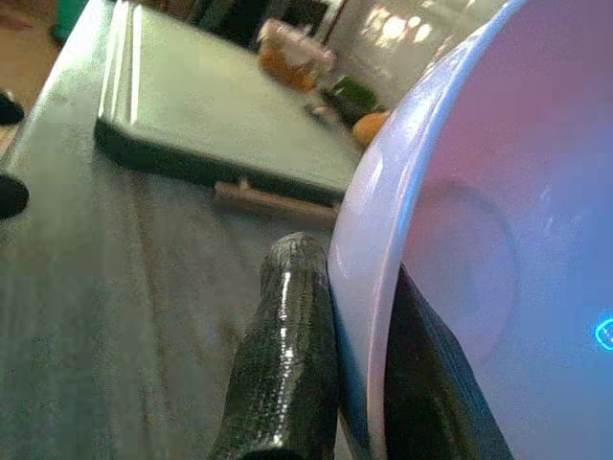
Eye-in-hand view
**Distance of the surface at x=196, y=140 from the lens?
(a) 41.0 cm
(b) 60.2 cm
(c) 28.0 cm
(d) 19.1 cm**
(c)

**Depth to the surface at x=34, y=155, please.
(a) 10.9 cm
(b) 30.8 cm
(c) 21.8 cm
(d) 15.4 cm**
(c)

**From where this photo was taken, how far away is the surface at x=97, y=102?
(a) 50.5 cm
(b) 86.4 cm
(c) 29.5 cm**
(c)

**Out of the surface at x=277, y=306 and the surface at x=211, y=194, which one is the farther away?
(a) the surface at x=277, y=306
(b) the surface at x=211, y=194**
(b)

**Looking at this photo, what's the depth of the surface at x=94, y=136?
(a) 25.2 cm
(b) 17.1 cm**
(a)

